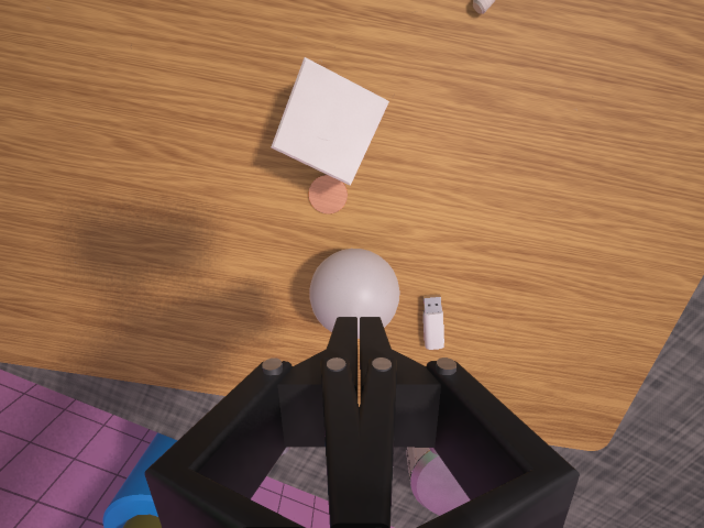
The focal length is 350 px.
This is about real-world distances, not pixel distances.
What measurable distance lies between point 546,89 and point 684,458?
33.7 cm

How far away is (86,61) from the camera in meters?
0.208

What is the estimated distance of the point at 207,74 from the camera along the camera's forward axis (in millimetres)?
209

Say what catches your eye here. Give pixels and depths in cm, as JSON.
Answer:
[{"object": "ball", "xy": [353, 288], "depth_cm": 19.7}, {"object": "plug", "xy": [432, 322], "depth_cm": 25.2}, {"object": "cube", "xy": [328, 122], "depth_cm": 17.5}, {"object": "coin", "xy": [328, 195], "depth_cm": 23.0}]

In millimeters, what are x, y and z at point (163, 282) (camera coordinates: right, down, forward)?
(-136, 13, 256)

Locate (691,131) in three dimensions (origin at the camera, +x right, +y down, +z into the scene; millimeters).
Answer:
(205, -80, 215)

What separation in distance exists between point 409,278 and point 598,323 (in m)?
0.145

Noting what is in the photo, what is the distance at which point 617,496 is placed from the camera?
0.325m

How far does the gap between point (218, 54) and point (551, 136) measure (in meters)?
0.205

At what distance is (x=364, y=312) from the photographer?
0.199 metres

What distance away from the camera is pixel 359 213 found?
0.236m

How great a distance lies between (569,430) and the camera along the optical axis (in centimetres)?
29.7

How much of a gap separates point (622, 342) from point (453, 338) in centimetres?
12.6

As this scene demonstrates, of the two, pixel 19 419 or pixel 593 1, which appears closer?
pixel 593 1

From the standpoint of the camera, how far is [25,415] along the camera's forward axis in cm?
50.0

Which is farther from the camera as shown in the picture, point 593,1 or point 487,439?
point 593,1

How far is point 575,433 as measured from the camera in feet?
0.976

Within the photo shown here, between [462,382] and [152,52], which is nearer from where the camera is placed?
[462,382]
